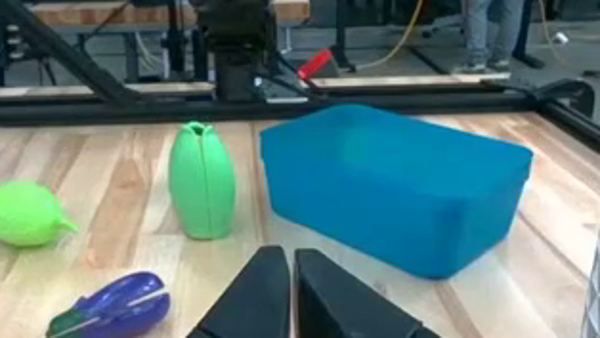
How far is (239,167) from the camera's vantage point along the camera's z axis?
24.50 inches

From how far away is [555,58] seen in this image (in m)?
4.73

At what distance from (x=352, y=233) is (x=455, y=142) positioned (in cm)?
12.5

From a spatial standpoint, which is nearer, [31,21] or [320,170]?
[320,170]

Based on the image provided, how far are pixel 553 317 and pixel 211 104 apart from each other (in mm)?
475

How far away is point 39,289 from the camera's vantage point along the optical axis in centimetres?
41.1

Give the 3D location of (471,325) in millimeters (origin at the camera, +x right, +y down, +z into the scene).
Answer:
(104, 96, 392)

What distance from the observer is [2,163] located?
0.62 m

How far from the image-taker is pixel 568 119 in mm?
731

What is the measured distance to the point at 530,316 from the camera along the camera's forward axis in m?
0.40

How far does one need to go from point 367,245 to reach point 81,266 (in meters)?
0.21

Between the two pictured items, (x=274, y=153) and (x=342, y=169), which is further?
(x=274, y=153)

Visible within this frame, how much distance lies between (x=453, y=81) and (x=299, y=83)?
0.23 metres

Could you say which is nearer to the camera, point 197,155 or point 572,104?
point 197,155

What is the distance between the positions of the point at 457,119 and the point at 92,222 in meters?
0.46

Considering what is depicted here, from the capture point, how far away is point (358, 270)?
1.471ft

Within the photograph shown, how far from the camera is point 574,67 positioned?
14.734ft

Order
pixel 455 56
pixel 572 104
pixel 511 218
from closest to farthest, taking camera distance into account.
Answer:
pixel 511 218 → pixel 572 104 → pixel 455 56

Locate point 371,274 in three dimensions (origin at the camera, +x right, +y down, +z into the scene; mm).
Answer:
(49, 74, 443)

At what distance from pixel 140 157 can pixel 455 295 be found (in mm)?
360

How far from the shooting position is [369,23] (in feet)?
15.81

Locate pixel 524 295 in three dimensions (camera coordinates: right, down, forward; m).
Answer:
(0.147, 0.083, 0.423)

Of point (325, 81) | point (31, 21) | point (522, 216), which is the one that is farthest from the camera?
point (325, 81)
